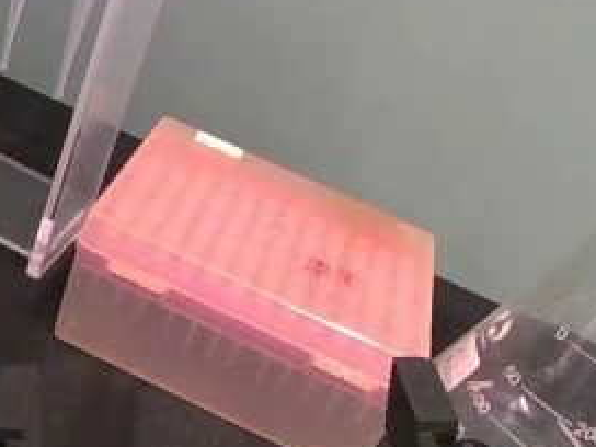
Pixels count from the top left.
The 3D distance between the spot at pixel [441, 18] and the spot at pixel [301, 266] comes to 0.421 m.
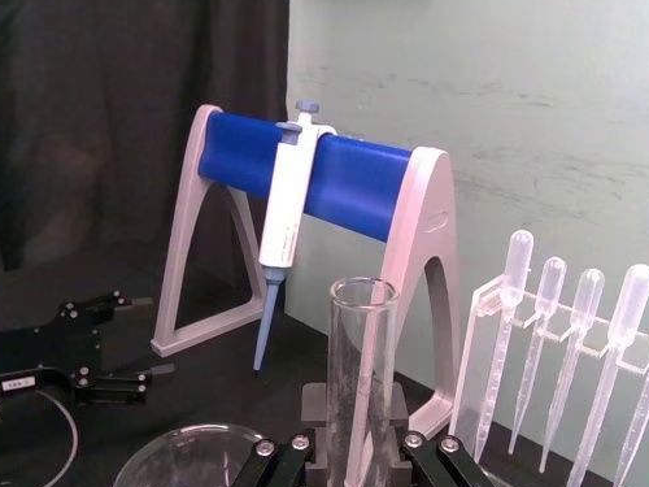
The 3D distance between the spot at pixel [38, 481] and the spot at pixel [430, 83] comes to 0.694 m.
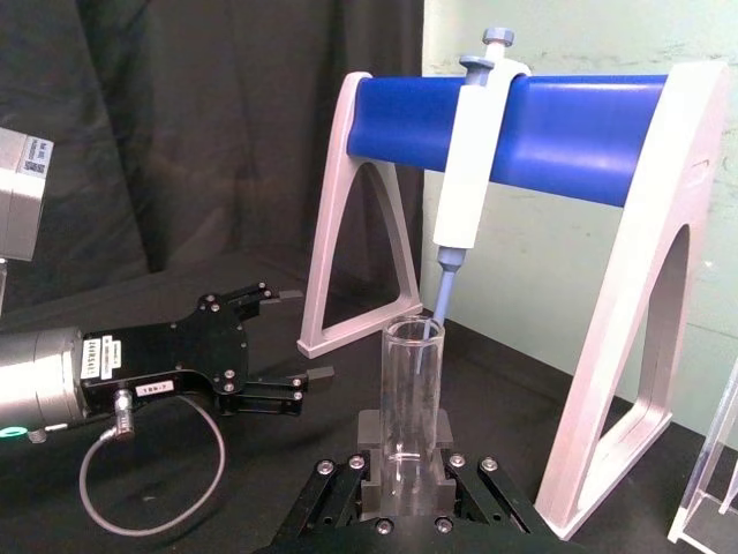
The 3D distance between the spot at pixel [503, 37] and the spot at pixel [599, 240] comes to 0.502 m.
